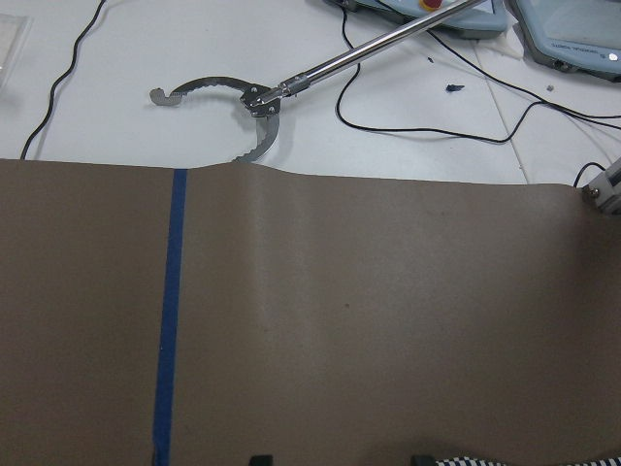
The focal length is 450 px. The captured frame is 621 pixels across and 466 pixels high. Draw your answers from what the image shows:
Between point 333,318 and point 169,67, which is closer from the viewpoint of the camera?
point 333,318

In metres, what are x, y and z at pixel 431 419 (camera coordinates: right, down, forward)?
(0.078, 0.119, 0.292)

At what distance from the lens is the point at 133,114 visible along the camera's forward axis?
514 millimetres

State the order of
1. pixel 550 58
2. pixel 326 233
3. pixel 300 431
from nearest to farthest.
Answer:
pixel 300 431 → pixel 326 233 → pixel 550 58

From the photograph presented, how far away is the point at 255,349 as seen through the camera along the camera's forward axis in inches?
11.57

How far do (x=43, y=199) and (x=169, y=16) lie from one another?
0.40 m

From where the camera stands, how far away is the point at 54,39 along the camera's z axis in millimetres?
552

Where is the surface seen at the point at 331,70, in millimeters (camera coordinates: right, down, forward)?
(25, -204, 559)

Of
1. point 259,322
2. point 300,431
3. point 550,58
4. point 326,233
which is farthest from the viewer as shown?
point 550,58

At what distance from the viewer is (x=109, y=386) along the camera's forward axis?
267mm

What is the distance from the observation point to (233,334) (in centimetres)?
29.7

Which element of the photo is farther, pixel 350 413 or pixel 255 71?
pixel 255 71

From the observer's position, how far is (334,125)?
0.56 m

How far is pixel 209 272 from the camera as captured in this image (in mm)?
316

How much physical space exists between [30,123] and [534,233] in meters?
0.52

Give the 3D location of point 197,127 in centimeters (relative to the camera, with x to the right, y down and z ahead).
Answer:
(-13.1, -12.4, 52.0)

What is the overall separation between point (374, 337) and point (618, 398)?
184 mm

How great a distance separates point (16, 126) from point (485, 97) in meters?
0.59

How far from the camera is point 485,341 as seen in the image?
1.075ft

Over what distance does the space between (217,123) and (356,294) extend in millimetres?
302

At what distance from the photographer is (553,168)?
0.59 metres

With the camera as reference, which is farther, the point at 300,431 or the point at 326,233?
the point at 326,233

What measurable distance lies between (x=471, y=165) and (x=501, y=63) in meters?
0.23
